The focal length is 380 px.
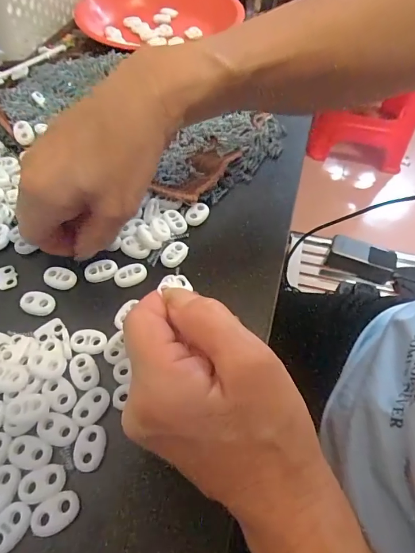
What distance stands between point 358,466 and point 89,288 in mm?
226

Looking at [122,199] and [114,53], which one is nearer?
[122,199]

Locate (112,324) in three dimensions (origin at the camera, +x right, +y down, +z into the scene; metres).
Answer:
(-0.061, 0.031, 0.245)

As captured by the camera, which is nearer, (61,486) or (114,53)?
(61,486)

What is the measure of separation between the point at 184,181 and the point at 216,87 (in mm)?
117

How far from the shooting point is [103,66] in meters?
0.39

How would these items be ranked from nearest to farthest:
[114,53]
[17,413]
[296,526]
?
[296,526] < [17,413] < [114,53]

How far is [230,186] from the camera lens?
1.059ft

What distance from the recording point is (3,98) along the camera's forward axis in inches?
14.95

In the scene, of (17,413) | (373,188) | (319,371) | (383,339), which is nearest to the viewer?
(17,413)

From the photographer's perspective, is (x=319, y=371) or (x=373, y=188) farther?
(x=373, y=188)

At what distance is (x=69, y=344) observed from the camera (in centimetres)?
23.3

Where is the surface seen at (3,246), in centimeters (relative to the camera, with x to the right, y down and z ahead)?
(-15.1, -2.2, 27.8)

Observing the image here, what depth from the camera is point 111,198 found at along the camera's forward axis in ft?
0.72

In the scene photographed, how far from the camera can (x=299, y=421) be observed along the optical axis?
6.20 inches

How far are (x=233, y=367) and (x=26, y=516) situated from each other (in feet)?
0.43

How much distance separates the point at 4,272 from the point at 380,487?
0.955ft

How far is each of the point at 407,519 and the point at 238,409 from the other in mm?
161

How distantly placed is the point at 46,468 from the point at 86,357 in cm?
6.0

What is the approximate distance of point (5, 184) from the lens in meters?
0.30

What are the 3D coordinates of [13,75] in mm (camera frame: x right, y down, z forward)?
(-205, -213, 392)

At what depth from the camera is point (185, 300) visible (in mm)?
183

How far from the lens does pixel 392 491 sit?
0.24 meters
